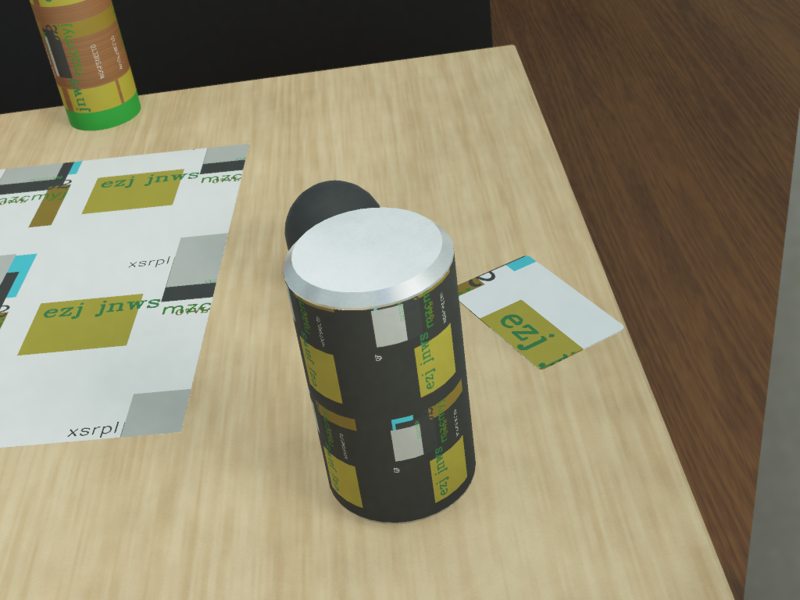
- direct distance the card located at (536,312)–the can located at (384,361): 182 mm
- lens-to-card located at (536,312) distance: 564 mm
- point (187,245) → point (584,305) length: 249 mm
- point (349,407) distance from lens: 416 mm
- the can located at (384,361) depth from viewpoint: 400 mm
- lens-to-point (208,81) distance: 1114 mm
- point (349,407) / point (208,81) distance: 769 mm
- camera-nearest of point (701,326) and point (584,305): Point (584,305)
